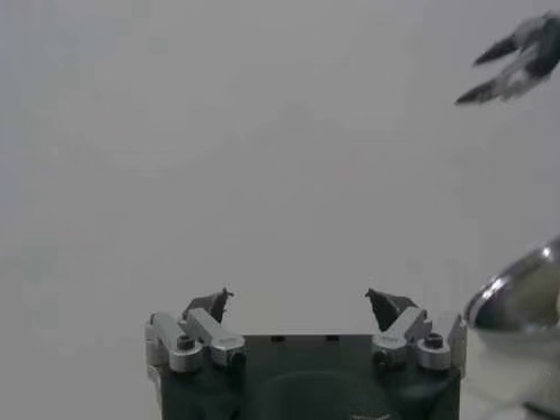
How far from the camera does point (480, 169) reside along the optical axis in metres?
0.685

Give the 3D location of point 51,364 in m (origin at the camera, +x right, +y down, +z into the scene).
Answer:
(-0.396, 0.268, 0.642)

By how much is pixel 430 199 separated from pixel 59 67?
0.742 meters

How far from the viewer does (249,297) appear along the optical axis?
0.657 meters

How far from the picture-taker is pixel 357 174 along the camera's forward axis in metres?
0.688

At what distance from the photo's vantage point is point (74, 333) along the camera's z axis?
0.649 m

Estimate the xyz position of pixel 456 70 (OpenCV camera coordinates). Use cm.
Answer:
(34.0, -26.8, 71.9)

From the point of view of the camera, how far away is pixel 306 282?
2.163 ft

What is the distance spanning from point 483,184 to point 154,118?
0.619 meters

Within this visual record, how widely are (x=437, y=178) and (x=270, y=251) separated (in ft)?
1.085

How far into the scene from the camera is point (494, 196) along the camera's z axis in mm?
674

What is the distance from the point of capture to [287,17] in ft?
2.417

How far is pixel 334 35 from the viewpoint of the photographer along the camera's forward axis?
73.1cm

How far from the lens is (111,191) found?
0.685 m

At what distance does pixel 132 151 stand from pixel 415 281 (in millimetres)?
563

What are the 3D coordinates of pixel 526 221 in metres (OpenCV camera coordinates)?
(0.438, 0.021, 0.662)

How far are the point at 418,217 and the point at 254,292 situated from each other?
320mm

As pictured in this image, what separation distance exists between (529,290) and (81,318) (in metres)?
0.680
